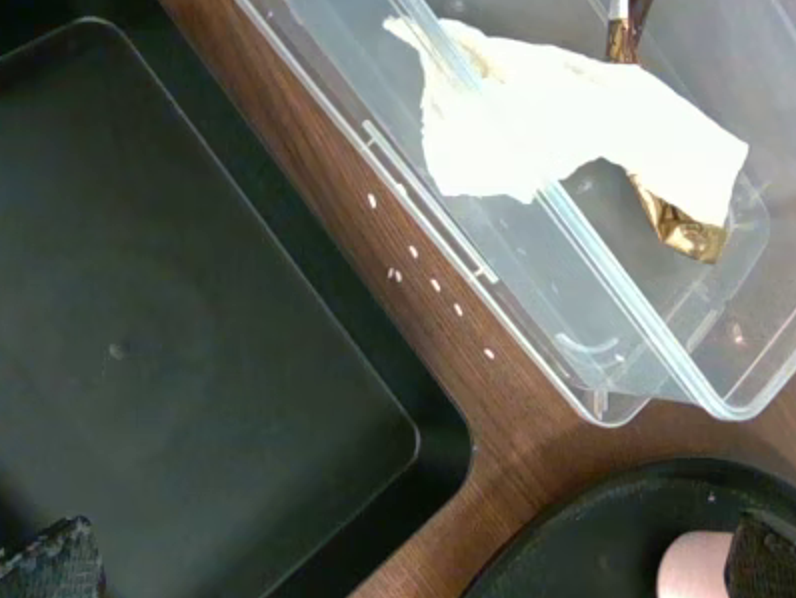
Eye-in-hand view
Horizontal alignment with the shallow black rectangular tray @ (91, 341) requires moving which way, left or right? Format: JSON -> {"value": "left"}
How far in the gripper's pointing direction does the shallow black rectangular tray lie beyond the fingertips (inches)? Format: JSON -> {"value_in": 6.7}
